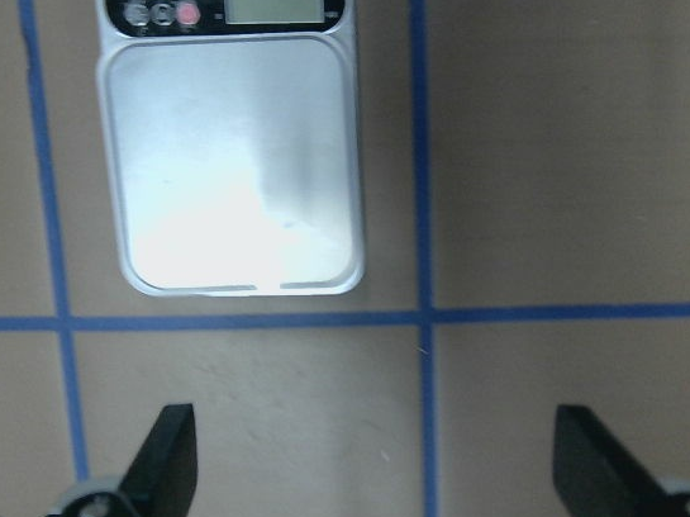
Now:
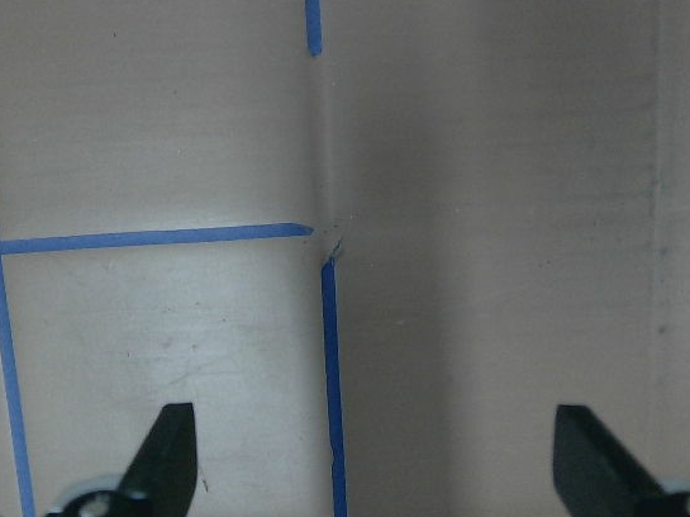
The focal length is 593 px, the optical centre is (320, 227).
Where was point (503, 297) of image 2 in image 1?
out of view
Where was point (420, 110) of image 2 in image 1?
out of view
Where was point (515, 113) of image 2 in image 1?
out of view
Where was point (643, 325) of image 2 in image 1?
out of view
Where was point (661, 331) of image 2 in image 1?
out of view
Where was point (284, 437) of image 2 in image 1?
hidden
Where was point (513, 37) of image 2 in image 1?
out of view
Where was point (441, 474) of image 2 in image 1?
out of view
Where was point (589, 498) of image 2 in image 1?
on the gripper
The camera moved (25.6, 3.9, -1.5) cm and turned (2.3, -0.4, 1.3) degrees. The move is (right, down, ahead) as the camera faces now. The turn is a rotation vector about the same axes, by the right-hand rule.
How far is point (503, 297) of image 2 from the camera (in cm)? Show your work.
Same point in image 1: out of view, so can't triangulate
Estimated depth ≈ 43.0 cm
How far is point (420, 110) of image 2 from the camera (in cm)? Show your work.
Same point in image 1: out of view, so can't triangulate
Estimated depth ≈ 40.6 cm
